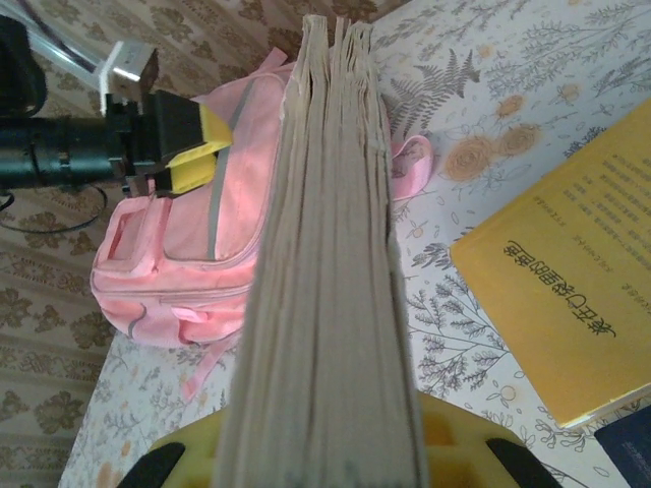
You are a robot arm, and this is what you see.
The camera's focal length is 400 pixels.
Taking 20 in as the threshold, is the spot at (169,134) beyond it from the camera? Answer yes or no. no
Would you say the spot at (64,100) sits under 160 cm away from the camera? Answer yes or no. yes
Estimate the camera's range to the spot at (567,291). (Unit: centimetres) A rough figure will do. around 24 cm
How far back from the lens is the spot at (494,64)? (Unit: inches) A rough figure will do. around 15 in
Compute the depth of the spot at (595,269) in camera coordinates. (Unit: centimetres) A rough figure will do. around 23 cm
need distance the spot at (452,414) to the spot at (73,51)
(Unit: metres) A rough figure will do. around 0.92 m
